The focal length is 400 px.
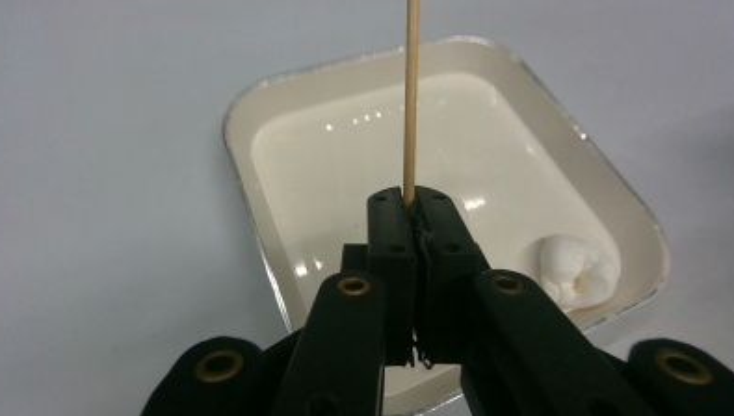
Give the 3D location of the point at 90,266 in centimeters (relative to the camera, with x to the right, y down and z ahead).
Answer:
(-10.7, 2.3, 15.6)

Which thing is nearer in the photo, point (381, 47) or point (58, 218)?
point (58, 218)

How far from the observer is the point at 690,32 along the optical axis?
0.26m

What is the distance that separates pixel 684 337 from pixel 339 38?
219mm

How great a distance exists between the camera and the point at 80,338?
0.14 meters

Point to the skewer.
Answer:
(411, 88)

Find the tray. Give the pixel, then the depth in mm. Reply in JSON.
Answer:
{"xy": [346, 143], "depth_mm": 191}

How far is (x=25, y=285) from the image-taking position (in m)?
0.15

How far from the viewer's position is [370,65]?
20.0 centimetres

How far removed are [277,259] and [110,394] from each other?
0.232ft

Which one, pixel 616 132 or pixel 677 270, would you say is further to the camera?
pixel 616 132

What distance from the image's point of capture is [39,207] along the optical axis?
0.546 ft

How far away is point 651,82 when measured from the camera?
23.2 centimetres

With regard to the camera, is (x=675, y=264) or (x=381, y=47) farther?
(x=381, y=47)

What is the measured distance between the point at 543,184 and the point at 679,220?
0.07 m

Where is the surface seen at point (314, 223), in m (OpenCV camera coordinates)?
(-0.022, 0.007, 0.170)

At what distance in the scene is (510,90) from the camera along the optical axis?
210 mm

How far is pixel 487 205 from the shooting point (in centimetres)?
18.1

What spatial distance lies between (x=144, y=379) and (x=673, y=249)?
0.22m
